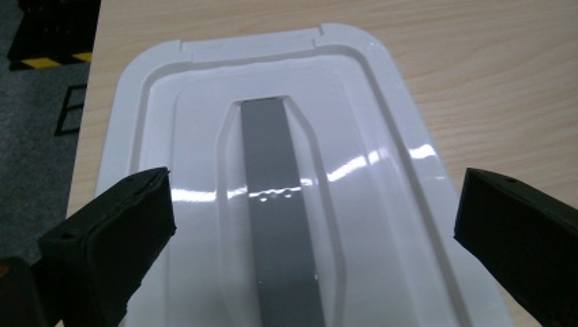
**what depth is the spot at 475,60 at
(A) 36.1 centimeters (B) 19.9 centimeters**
(B) 19.9 centimeters

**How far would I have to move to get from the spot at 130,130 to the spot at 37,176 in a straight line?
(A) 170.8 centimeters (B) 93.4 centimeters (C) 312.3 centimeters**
(B) 93.4 centimeters

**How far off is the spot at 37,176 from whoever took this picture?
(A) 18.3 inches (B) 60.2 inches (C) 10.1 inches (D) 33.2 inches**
(D) 33.2 inches

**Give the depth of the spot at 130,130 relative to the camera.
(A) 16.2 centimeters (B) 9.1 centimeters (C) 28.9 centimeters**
(A) 16.2 centimeters

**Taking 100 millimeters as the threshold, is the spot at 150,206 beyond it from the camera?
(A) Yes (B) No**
(B) No

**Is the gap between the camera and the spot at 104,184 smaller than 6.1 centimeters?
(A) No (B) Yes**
(A) No

